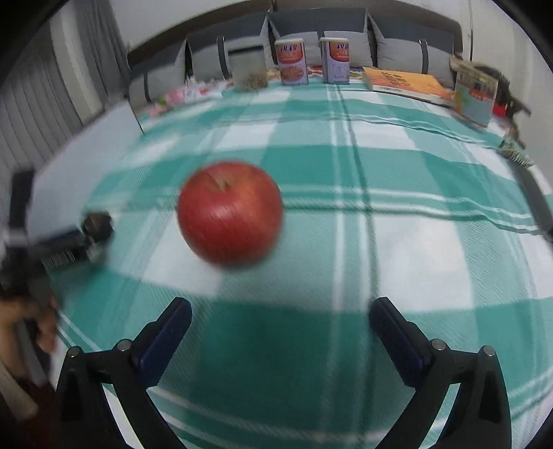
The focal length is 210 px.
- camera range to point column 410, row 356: 6.1 cm.
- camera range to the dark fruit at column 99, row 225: 16.3 cm.
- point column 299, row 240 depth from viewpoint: 14.7 cm.
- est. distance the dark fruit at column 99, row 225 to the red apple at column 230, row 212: 17.4 cm.
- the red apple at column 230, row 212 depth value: 10.4 cm.
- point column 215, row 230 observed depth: 10.4 cm.
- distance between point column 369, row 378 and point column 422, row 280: 7.0 cm.
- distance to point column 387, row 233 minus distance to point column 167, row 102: -28.4 cm.
